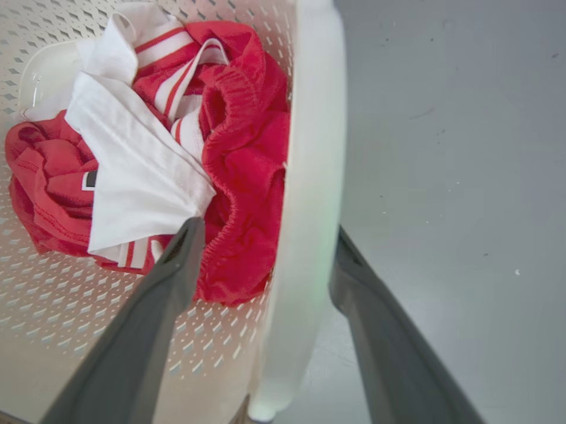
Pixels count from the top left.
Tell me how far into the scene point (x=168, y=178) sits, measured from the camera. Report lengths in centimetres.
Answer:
Roughly 18.1 cm.
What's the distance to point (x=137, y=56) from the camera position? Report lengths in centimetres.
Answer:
Roughly 19.8 cm.
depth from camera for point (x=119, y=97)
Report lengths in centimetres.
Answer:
Roughly 18.4 cm.
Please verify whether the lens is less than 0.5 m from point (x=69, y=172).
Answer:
Yes.
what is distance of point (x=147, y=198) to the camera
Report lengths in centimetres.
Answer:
Roughly 18.4 cm.
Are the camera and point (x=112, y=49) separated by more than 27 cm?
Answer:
No.
